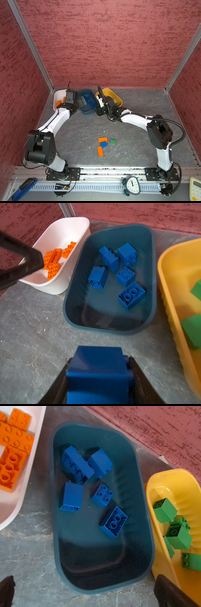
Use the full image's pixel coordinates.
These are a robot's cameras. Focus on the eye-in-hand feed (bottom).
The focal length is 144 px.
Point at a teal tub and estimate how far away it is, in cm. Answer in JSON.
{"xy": [103, 564], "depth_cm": 26.1}
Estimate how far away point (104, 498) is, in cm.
27.1
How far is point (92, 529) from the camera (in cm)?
27.2
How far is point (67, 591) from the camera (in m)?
0.23
